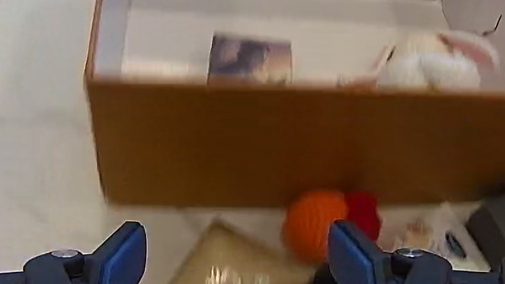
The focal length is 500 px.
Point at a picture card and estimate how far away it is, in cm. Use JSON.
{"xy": [250, 59], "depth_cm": 33.6}
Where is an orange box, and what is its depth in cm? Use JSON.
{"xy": [344, 149], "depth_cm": 24.8}
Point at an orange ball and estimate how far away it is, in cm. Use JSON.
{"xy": [314, 225], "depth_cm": 25.8}
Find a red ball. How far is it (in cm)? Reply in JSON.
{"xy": [364, 207], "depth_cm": 26.1}
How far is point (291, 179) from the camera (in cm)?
26.9
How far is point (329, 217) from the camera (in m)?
0.258
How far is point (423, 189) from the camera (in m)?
0.294
